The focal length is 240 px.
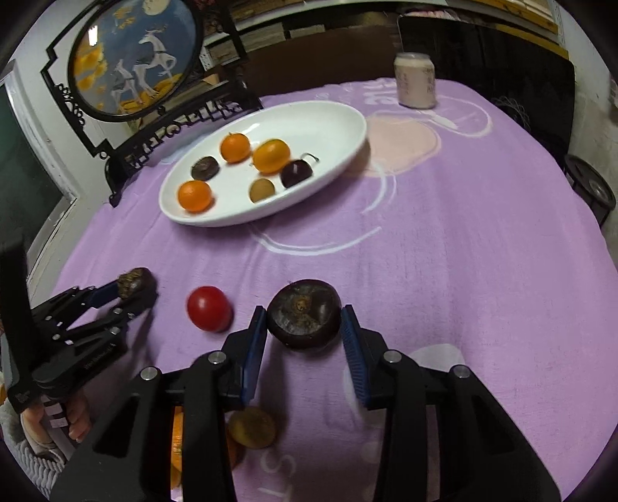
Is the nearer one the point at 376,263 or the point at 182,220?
the point at 376,263

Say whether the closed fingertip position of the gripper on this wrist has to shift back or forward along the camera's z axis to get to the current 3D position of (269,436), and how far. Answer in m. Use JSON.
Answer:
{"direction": "back", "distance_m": 0.036}

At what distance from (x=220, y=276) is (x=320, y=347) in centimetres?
10.8

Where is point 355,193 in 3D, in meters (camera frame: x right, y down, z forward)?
(0.043, -0.052, 0.203)

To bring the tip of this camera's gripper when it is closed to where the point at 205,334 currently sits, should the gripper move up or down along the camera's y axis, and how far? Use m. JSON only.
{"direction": "down", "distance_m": 0.024}

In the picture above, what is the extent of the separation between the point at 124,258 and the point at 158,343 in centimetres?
15.5

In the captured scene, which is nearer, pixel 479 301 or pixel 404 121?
pixel 479 301

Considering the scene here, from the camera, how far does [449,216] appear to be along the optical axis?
158 mm

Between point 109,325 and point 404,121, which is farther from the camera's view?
point 404,121

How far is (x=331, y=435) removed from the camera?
0.098 meters

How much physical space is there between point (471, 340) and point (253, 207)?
0.552 ft

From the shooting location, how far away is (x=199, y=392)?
5.7cm

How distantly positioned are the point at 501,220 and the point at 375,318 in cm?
13.1

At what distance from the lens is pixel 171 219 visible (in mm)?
197

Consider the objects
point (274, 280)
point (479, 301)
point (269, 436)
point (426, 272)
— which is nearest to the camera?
point (269, 436)

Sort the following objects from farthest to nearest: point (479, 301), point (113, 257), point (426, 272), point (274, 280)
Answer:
1. point (113, 257)
2. point (274, 280)
3. point (426, 272)
4. point (479, 301)

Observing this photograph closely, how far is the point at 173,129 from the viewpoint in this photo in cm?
40.0

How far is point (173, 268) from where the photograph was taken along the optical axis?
0.206 meters

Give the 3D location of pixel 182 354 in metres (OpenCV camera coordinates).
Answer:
(-0.092, 0.077, 0.149)

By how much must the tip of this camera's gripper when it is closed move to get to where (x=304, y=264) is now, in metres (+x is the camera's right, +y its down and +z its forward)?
(-0.002, -0.028, 0.042)

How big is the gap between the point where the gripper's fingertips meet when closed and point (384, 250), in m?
0.071

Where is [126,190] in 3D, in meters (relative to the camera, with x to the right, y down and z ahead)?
(-0.415, -0.142, 0.422)

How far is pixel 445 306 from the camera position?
0.396 ft

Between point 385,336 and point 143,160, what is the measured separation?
22.63 inches

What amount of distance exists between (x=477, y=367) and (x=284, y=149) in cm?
24.2

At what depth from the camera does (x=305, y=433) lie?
3.99 inches

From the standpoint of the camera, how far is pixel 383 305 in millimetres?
136
